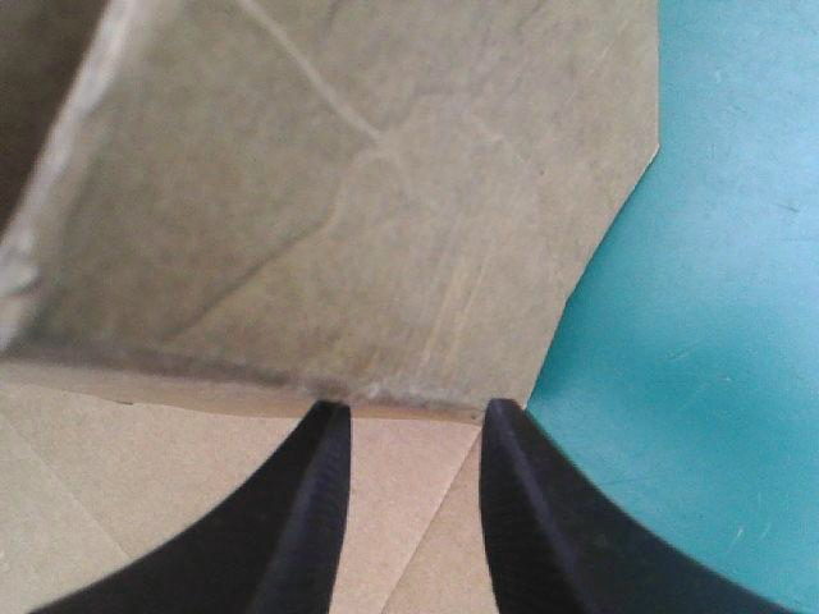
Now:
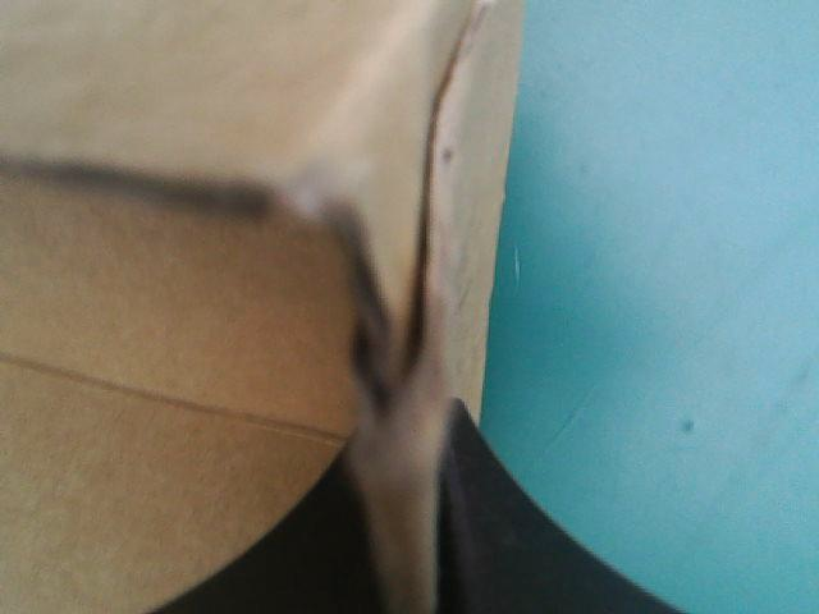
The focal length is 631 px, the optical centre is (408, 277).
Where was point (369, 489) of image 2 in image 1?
on the gripper
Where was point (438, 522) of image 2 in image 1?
on the gripper
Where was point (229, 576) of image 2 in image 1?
on the gripper
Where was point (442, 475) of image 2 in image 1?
on the gripper
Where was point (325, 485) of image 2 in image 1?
on the gripper
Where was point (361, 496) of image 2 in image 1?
on the gripper
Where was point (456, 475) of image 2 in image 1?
on the gripper
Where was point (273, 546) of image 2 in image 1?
on the gripper
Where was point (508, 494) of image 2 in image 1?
on the gripper
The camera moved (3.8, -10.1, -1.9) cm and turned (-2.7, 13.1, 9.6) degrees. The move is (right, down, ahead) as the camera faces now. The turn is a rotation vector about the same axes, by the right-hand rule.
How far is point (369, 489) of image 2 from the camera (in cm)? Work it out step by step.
In image 1: it moves with the camera, so can't triangulate
Depth by eye ≈ 8.7 cm
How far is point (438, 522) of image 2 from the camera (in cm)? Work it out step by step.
In image 1: it moves with the camera, so can't triangulate
Depth by eye ≈ 9.4 cm
